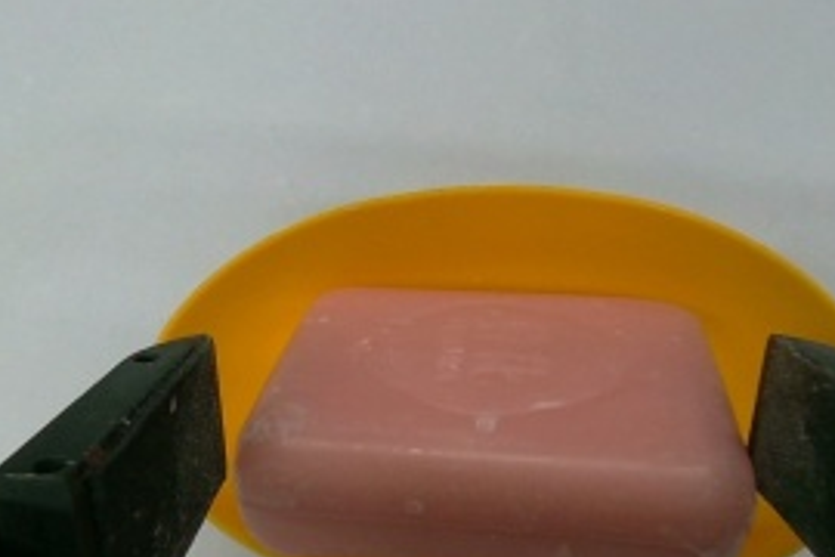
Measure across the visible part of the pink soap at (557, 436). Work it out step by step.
Actual size ≈ 6.4 cm
Edges: (255, 409), (745, 454)
Size in pixels = √((745 - 255)² + (454 - 409)²) = 492 px
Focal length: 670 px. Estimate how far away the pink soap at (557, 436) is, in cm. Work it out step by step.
Distance from the camera = focal length · actual size / size in pixels = 670 · 6.4 / 492 = 8.7 cm
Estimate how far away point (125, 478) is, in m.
0.072
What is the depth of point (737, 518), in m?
0.093
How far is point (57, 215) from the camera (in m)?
0.204
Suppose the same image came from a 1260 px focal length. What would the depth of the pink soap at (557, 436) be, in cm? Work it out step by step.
Distance from the camera = focal length · actual size / size in pixels = 1260 · 6.4 / 492 = 16.4 cm
